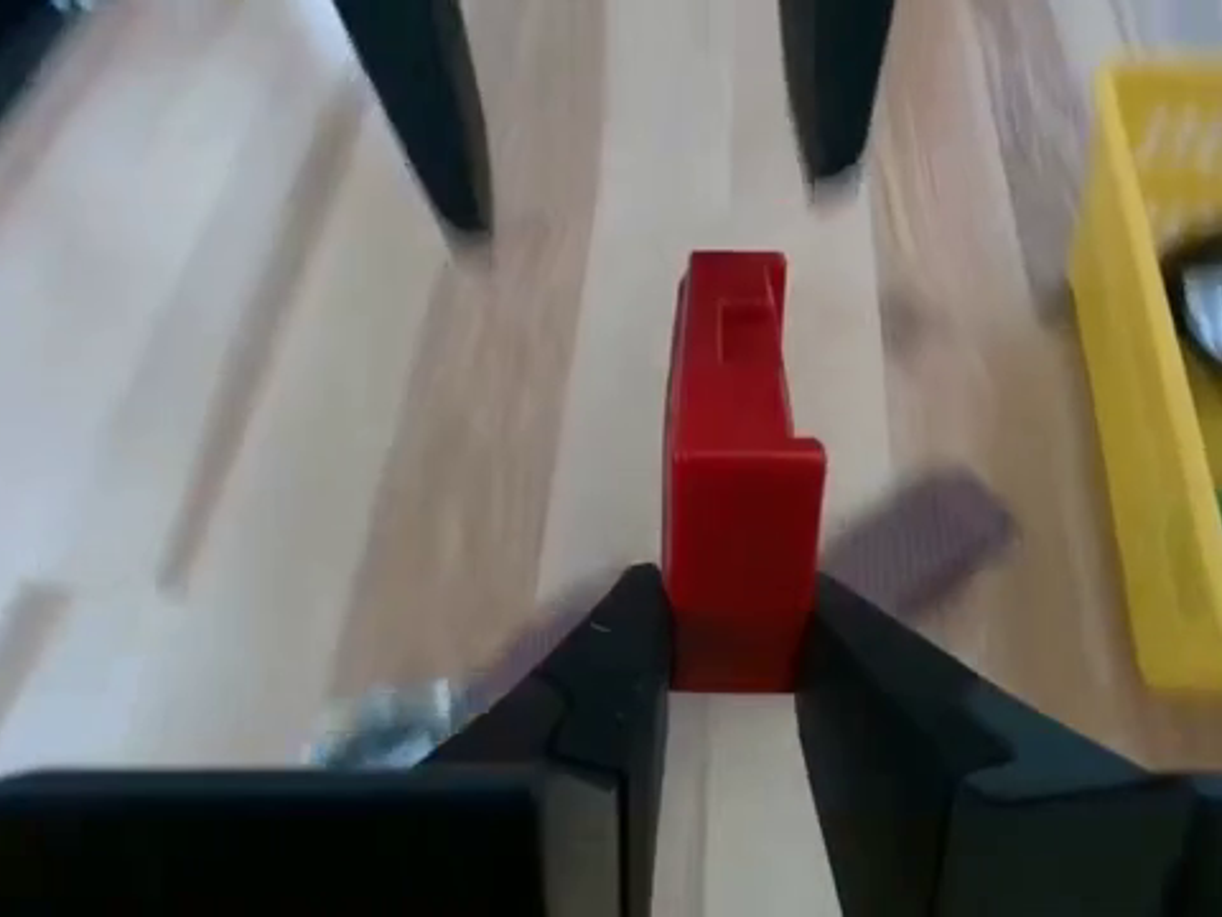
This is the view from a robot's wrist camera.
Input: Please check if the red block's width goes beyond 3 cm. (Y/N)
Output: N
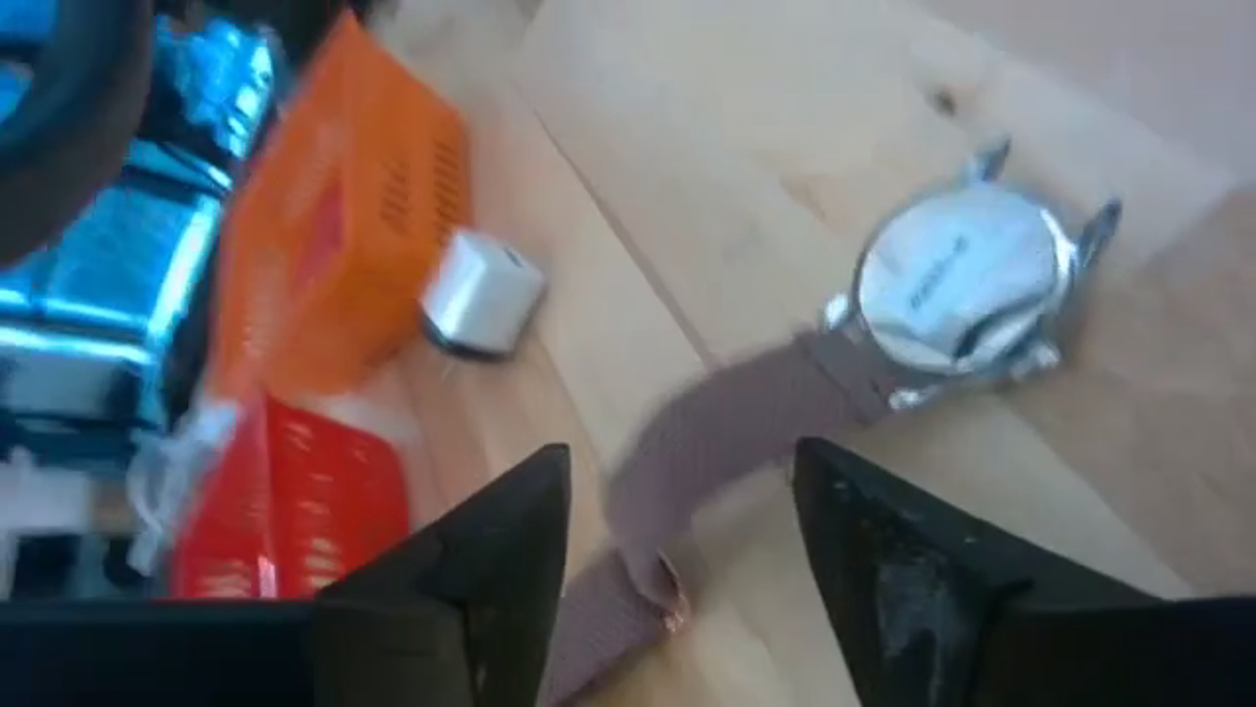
Input: Please check if the white charger's width goes beyond 2 cm. (Y/N)
Output: Y
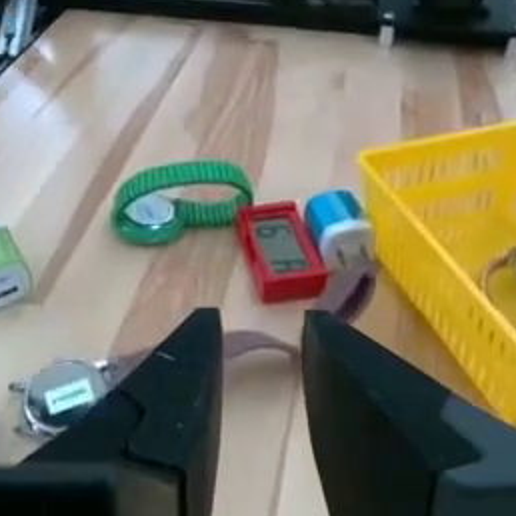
Input: Please check if the red gadget's width goes beyond 5 cm. (Y/N)
Output: N
